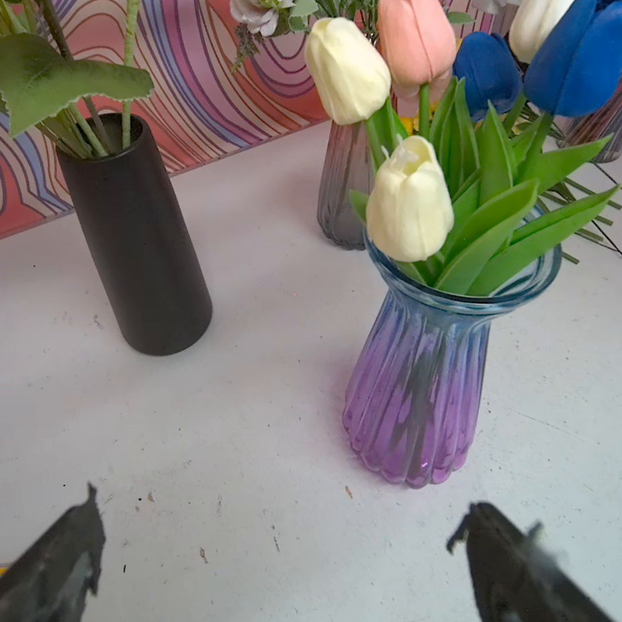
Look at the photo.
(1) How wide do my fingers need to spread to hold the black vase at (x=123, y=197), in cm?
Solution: Measured across, the black vase at (x=123, y=197) comes to 8.1cm.
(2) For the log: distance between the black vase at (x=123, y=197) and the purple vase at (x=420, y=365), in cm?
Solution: A straight line from the black vase at (x=123, y=197) to the purple vase at (x=420, y=365) would be 23.9cm long.
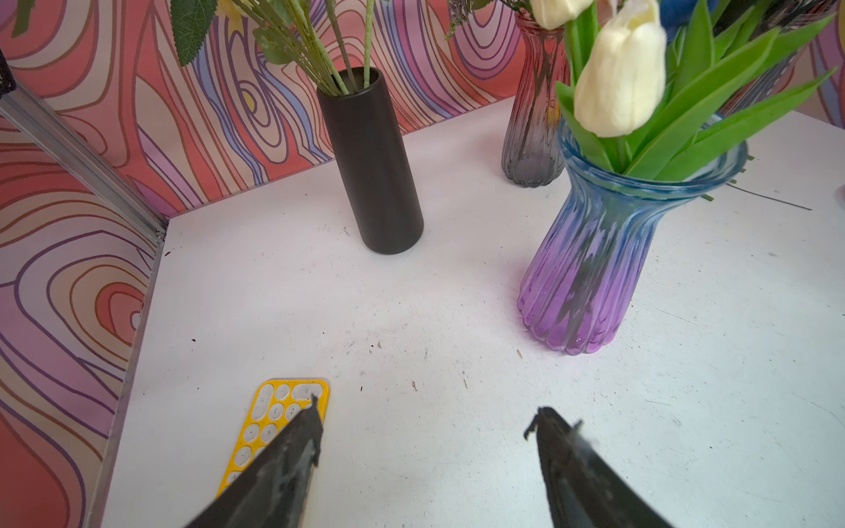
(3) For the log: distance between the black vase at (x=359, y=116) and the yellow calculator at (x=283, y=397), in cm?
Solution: A straight line from the black vase at (x=359, y=116) to the yellow calculator at (x=283, y=397) would be 29.5cm long.
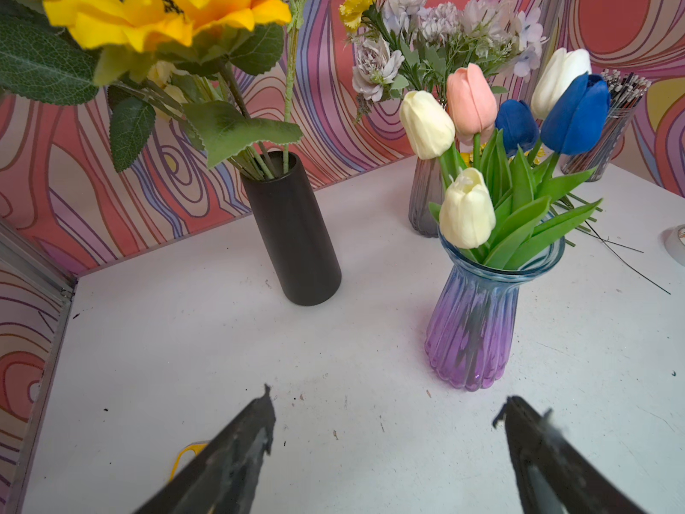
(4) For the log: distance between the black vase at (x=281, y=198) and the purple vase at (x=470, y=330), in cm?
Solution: A straight line from the black vase at (x=281, y=198) to the purple vase at (x=470, y=330) would be 24.9cm long.
